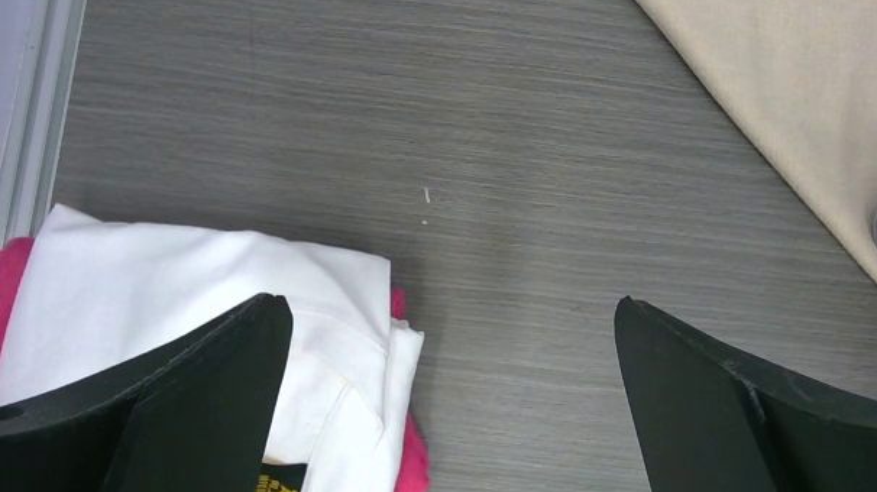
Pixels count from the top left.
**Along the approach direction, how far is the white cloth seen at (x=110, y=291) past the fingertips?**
Estimated 9.7 centimetres.

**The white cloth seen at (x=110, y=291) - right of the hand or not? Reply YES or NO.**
NO

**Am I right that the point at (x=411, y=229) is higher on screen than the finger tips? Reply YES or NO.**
YES.

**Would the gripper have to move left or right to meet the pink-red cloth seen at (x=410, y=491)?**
From what I can see, left.

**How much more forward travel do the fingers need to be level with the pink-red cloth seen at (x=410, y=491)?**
Something like 1.6 centimetres.

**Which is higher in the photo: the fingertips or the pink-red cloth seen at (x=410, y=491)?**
In the photo, the fingertips appear higher than the pink-red cloth seen at (x=410, y=491).

